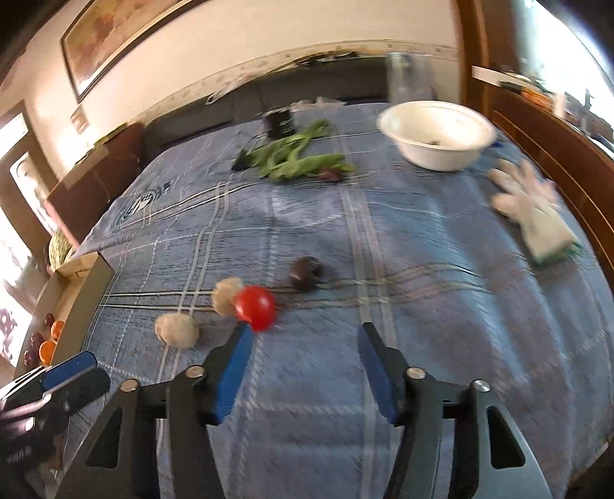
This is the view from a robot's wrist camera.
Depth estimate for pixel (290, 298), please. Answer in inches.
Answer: 6.7 inches
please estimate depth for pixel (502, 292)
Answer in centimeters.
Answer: 12.5 centimeters
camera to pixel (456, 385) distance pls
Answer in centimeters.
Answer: 6.8 centimeters
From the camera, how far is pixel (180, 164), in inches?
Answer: 18.0 inches
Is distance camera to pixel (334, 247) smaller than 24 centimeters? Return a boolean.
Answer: true
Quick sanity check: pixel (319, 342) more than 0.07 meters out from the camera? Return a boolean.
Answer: true
